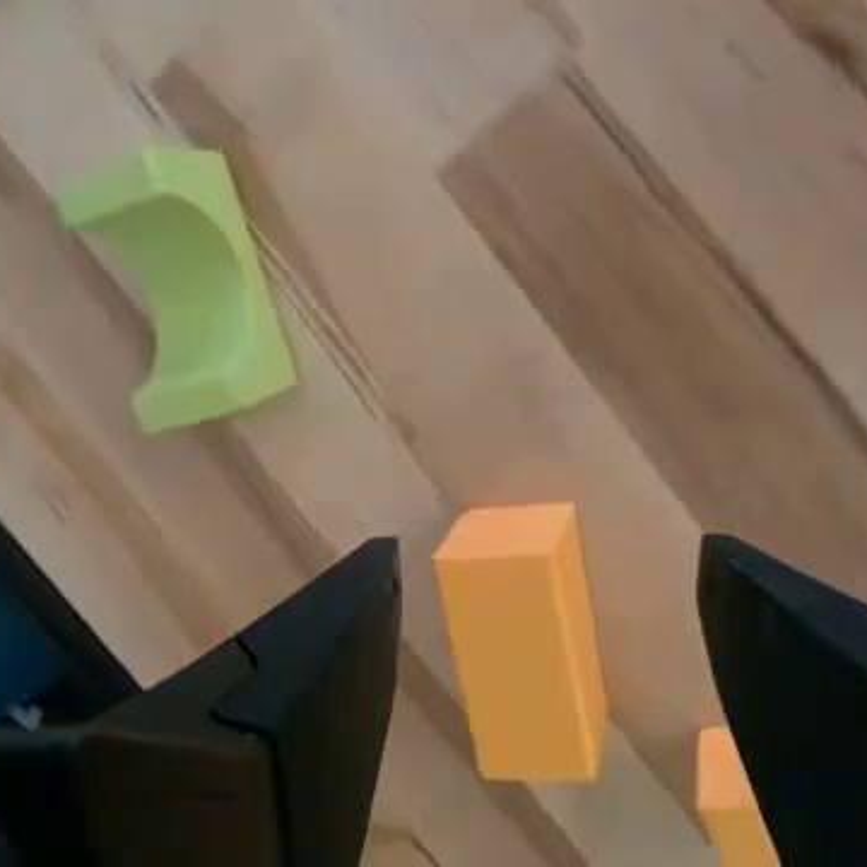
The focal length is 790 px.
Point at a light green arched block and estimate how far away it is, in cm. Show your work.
Location: (162, 213)
Endpoints: (133, 160), (227, 413)
Apparent span = sqrt((227 - 133)^2 + (413 - 160)^2) = 270 px
Real span: about 5.8 cm
Distance = focal length * real span / apparent span = 790 * 5.8 / 270 = 17.0 cm
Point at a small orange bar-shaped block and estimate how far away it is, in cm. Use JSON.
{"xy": [509, 555], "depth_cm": 17.5}
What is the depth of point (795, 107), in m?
0.16
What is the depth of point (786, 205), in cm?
16.6
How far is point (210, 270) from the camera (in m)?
0.19
